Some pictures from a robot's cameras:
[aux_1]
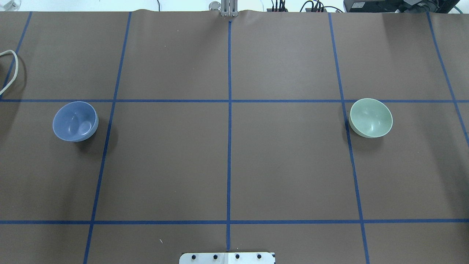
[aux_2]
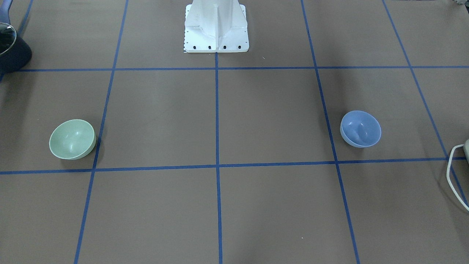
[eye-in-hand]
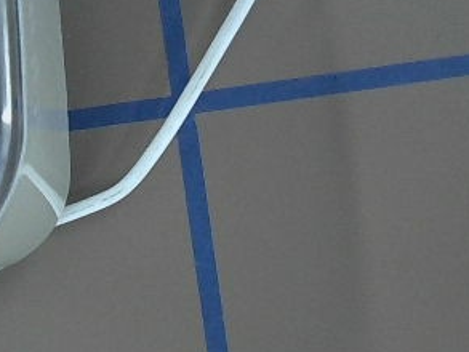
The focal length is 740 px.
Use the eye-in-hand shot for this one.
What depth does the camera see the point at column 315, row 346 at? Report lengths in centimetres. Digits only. 36.7
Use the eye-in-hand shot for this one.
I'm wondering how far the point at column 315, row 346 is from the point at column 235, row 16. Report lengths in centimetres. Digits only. 16.4
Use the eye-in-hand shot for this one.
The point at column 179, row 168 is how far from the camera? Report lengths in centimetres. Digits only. 36.5
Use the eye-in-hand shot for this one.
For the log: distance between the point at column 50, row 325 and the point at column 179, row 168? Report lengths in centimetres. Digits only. 10.0
